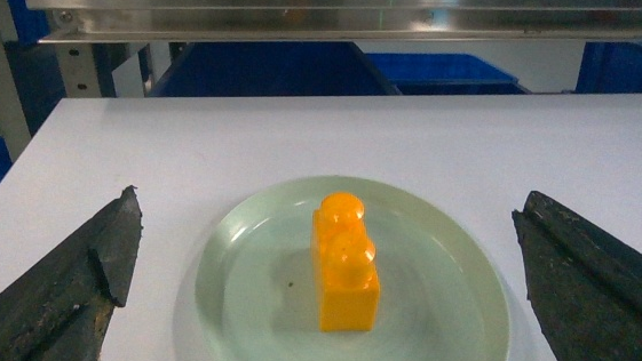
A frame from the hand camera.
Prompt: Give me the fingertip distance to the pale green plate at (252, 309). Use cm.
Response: about 20.0 cm

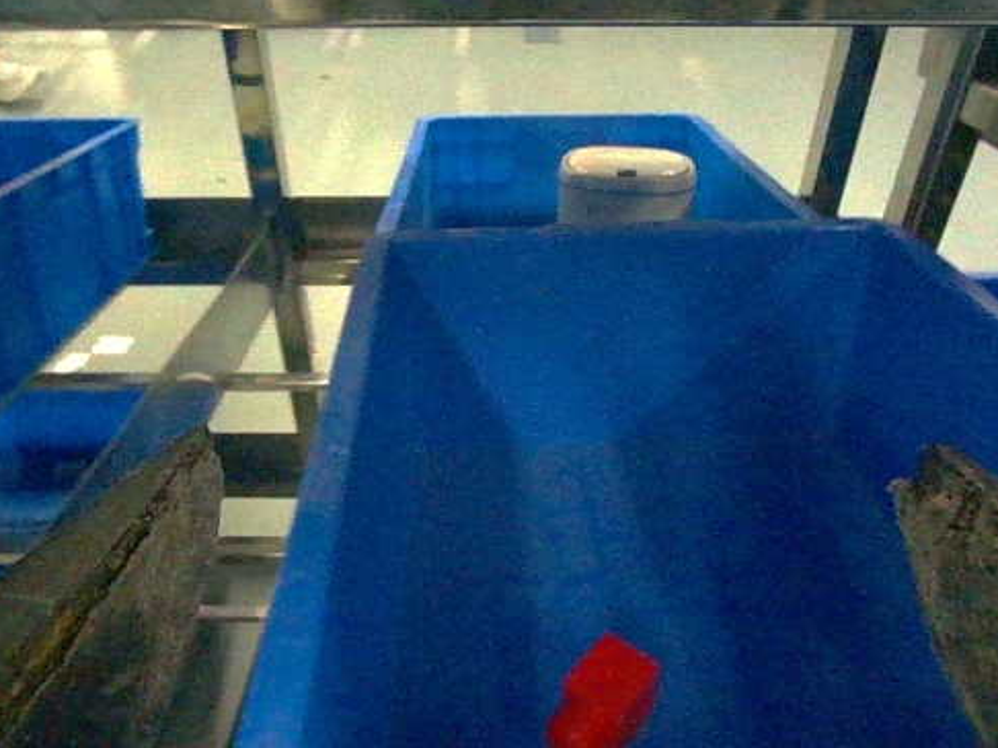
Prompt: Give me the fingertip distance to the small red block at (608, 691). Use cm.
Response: about 33.1 cm

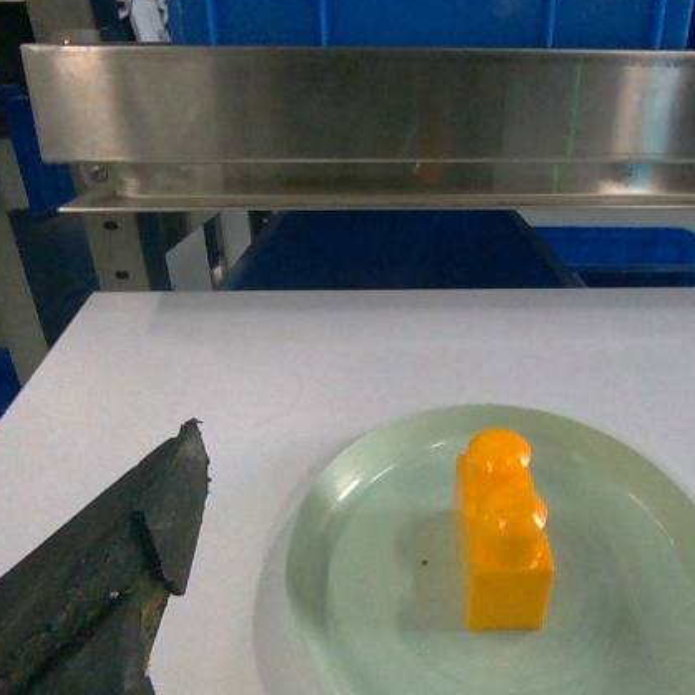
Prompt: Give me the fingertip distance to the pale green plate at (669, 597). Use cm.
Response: about 22.0 cm

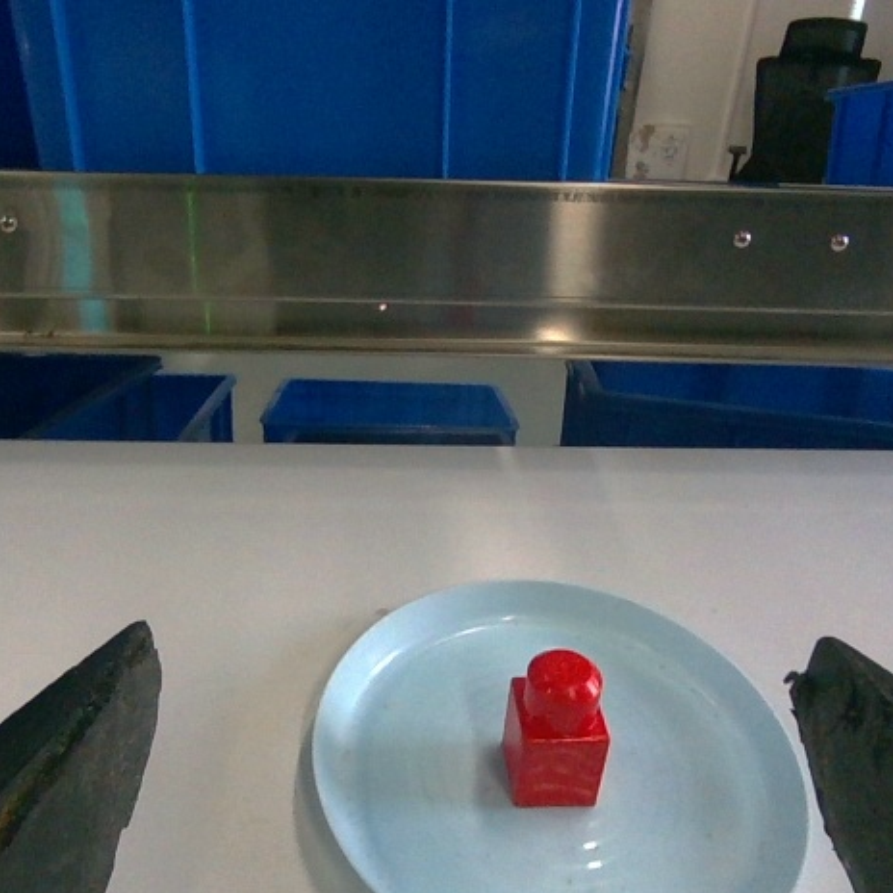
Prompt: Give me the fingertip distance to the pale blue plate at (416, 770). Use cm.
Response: about 22.5 cm

